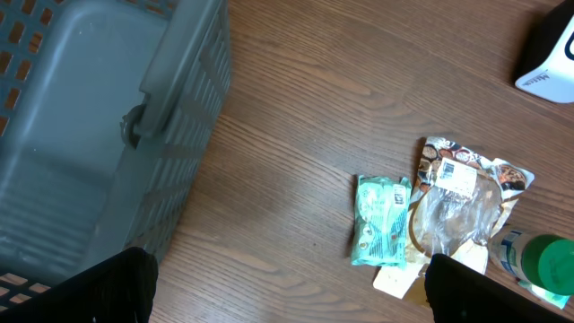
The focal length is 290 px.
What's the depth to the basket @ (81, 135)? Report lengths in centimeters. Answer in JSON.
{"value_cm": 37.4}

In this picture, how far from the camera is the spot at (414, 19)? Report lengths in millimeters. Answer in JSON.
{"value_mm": 420}

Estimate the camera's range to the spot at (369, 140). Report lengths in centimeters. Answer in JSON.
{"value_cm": 41.4}

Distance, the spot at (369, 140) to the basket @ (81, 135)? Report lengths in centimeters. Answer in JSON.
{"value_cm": 38.5}

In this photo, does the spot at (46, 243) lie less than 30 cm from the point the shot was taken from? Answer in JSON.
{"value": false}

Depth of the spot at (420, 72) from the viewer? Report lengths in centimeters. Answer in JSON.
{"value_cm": 41.9}

